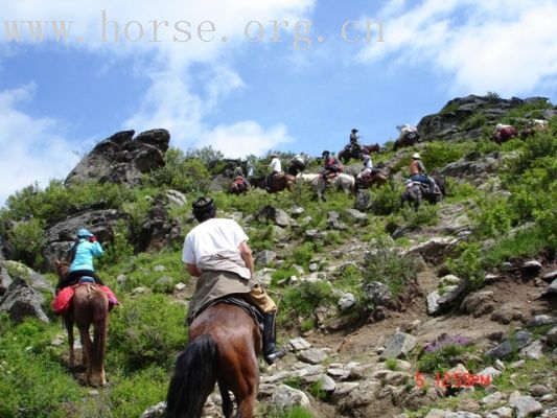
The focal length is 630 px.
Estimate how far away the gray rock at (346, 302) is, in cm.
1070.3
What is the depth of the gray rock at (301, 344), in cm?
985.9
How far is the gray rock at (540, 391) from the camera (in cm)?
611.3
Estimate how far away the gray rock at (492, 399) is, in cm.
619.5
